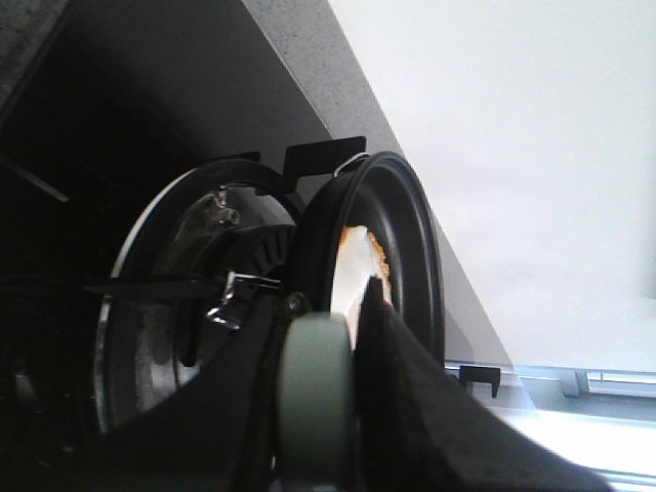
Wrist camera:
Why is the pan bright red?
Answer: The pan isn't red; it's black.
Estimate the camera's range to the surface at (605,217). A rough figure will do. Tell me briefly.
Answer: It's 60 cm away.
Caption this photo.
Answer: A gripper is near a black pan with something white and orange-brown in it, over a stove.
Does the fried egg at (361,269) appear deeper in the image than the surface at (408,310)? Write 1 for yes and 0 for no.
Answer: 0
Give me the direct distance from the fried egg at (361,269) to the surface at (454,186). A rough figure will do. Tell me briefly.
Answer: 37 cm or so.
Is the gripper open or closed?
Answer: It's hard to tell from this view
